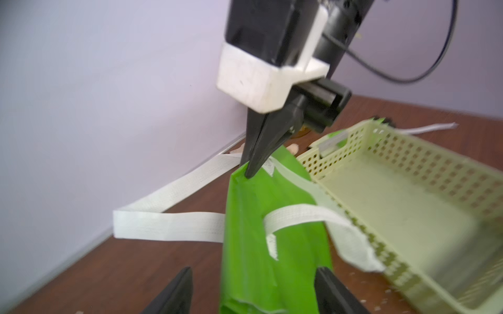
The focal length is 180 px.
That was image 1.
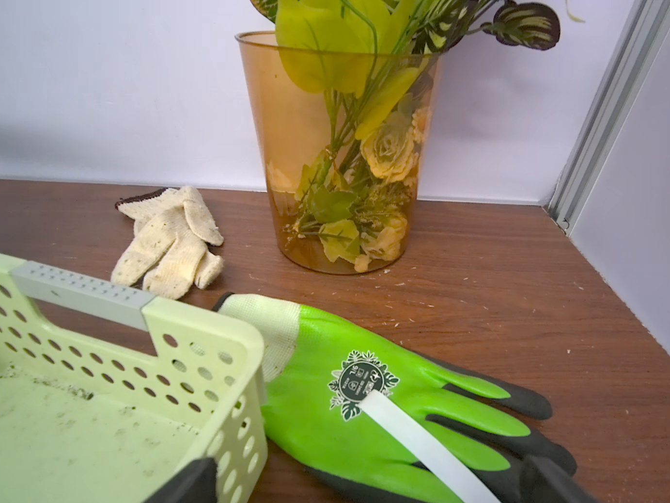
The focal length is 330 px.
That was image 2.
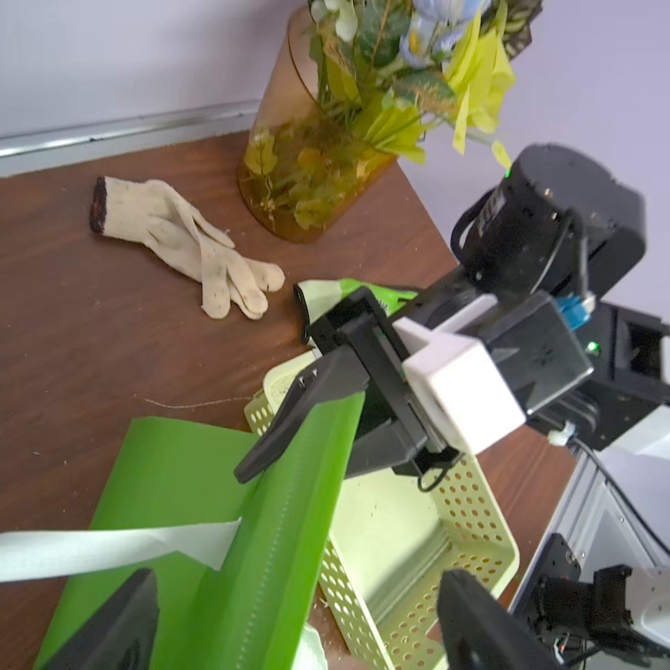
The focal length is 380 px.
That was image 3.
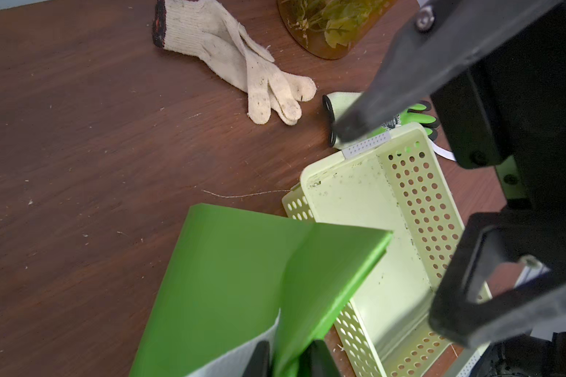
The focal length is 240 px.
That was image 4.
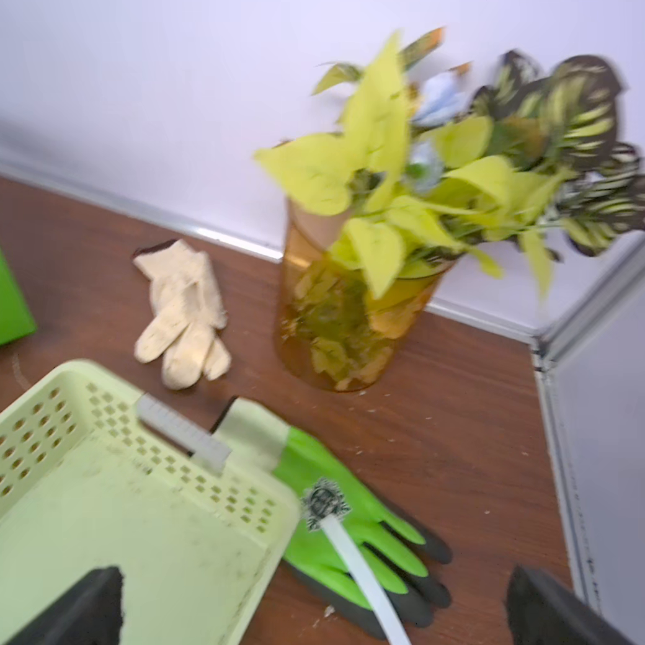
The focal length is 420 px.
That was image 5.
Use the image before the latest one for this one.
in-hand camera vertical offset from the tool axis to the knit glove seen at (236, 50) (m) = up: 0.112
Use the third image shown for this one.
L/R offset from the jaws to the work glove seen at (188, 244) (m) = left: 0.115
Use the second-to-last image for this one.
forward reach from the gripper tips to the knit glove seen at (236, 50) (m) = 0.306
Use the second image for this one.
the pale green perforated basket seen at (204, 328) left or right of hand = left
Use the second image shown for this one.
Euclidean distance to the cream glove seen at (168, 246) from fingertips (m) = 0.301
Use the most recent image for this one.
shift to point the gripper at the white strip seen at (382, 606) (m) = right: 0.066, down: 0.222
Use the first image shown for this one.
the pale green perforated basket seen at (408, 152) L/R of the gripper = right
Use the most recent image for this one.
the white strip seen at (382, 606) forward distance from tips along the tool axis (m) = 0.148
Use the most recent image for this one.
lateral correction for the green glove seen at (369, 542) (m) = right: 0.061
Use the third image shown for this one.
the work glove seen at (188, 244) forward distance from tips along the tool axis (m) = 0.359
